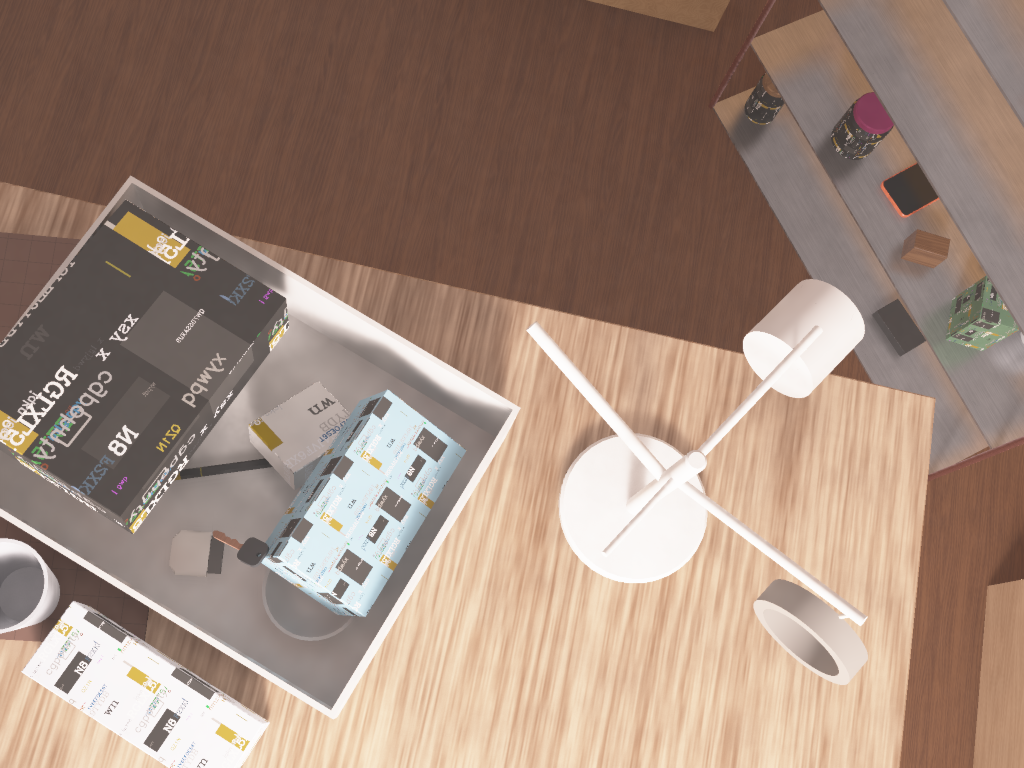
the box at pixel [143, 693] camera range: 954 millimetres
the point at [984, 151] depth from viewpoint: 1784 millimetres
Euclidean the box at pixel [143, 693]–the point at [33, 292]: 402 millimetres
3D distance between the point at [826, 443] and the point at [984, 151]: 865 millimetres
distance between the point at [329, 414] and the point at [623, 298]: 1180 millimetres
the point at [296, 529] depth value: 939 millimetres
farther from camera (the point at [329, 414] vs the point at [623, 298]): the point at [623, 298]
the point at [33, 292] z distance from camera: 1097 millimetres
